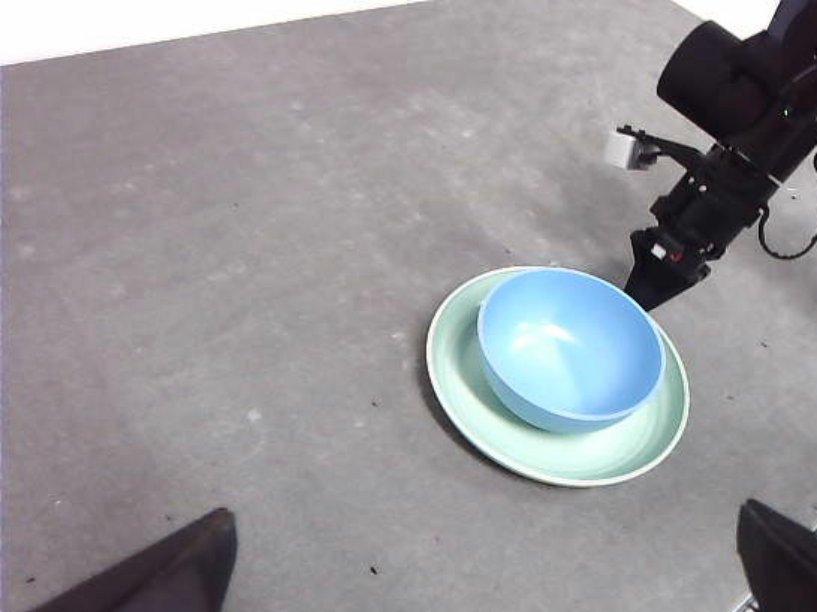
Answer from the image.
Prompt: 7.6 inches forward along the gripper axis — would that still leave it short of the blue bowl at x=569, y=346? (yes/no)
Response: yes

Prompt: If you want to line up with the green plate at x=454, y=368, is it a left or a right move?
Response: Left.

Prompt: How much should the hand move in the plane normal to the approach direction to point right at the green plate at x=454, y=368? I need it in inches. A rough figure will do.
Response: To center the green plate at x=454, y=368 on the tool axis, the gripper moves 1 inch to the left and 4 inches down.

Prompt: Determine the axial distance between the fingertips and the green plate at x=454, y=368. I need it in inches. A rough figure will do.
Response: About 14 inches, forward only.

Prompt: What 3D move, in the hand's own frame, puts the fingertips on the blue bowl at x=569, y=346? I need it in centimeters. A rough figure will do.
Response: The TCP reaches the blue bowl at x=569, y=346 after a tool-frame translation of 6 centimeters to the right, 11 centimeters down and 40 centimeters forward.

